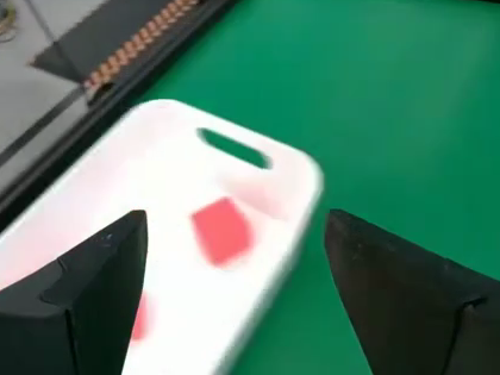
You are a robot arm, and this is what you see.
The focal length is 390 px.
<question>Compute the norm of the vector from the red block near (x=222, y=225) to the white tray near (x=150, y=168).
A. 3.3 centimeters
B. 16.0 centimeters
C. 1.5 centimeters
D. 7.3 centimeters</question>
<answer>D.</answer>
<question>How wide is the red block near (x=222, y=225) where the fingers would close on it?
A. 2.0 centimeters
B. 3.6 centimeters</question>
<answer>B.</answer>
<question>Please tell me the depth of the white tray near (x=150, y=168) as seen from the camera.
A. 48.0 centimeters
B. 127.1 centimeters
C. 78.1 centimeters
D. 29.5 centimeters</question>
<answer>D.</answer>
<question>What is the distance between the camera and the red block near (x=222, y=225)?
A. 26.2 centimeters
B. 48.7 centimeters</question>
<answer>A.</answer>
